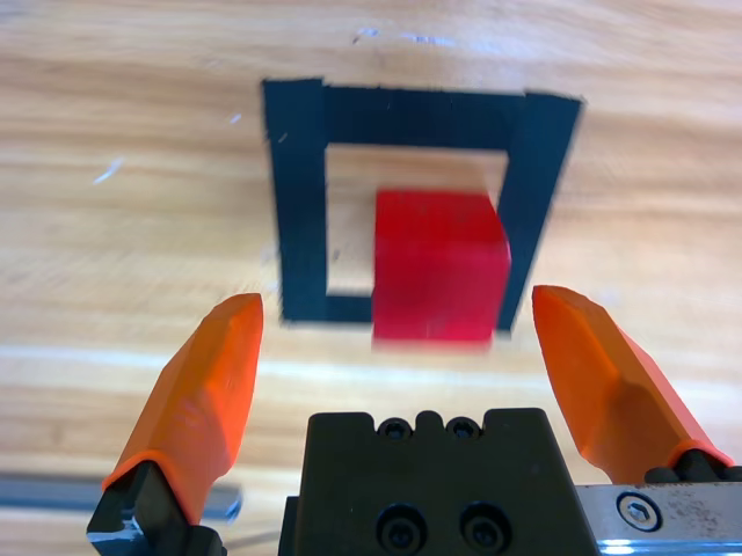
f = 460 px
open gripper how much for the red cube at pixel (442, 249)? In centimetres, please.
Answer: 3.9
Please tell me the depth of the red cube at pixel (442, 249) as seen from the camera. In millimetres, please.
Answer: 132
